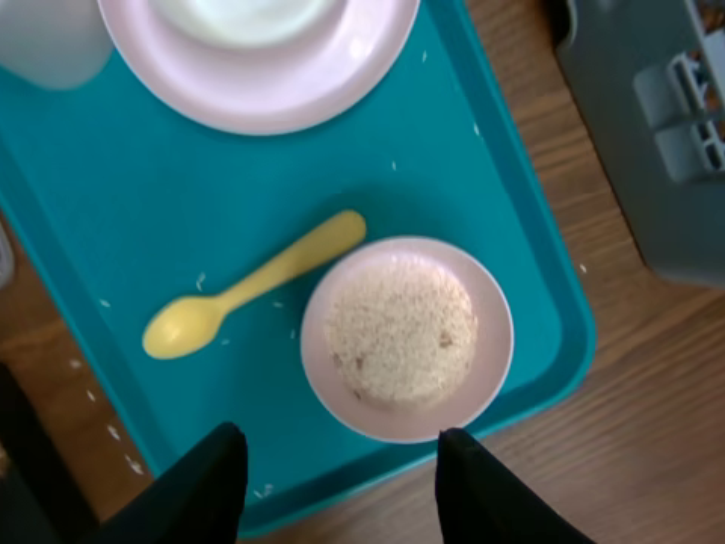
Operator: open gripper how much for the round pale plate located at 404,428? [millimetres] Number only.
Robot: 120
Operator: What is the depth value of the round pale plate located at 404,428? [millimetres] Number only.
Robot: 294
Operator: What's the distance from my viewpoint to the pale yellow spoon located at 182,330? [millimetres] Number only.
Robot: 306
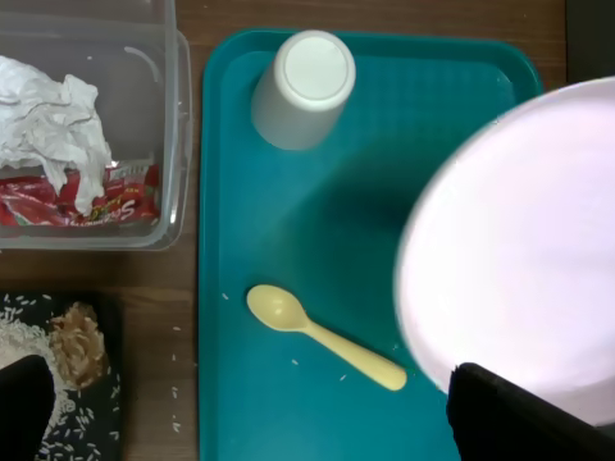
Operator: open gripper how much for the white cup located at 306,82? [millimetres] Number only.
Robot: 58
Operator: What is the depth value of the yellow spoon located at 274,306? [millimetres] Number only.
Robot: 350
Operator: What's the distance from my viewpoint to the white cup located at 306,82? [millimetres] Number only.
Robot: 279
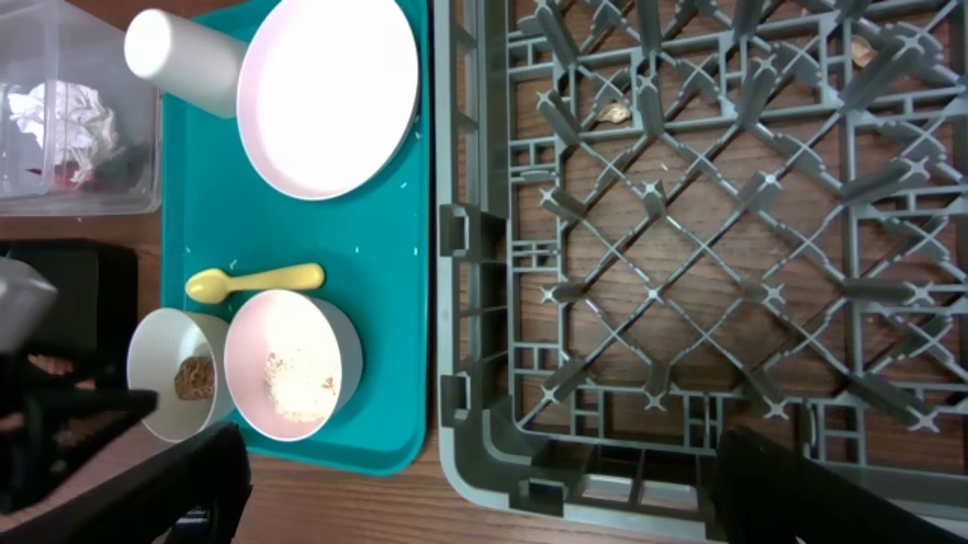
Operator: What is the depth value of the grey dish rack located at 516,53? [millimetres] Number only.
Robot: 352
Operator: What's the distance from my viewpoint to the yellow spoon located at 209,286? [millimetres] Number only.
Robot: 457
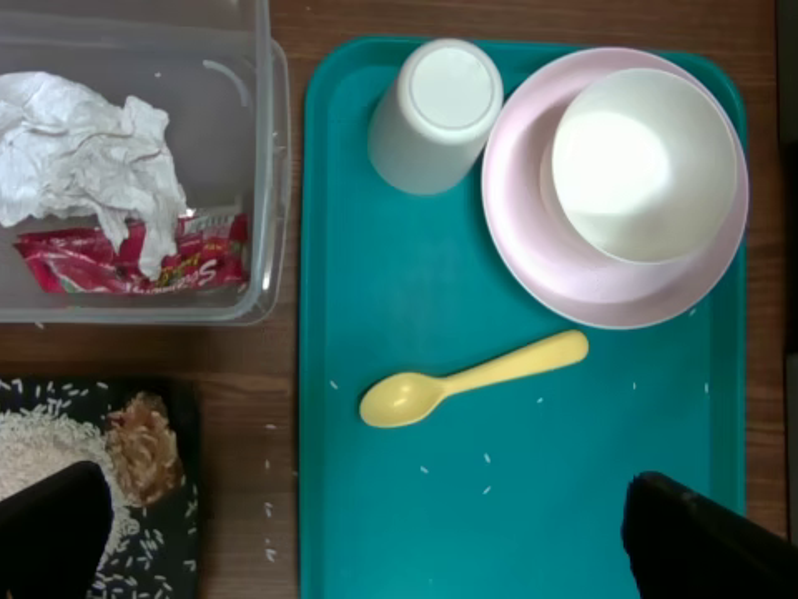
Operator: What is the depth value of the white cup located at 439,107? [millimetres] Number only.
Robot: 279
Operator: What's the distance from my viewpoint to the yellow spoon located at 406,396? [millimetres] Number only.
Robot: 350
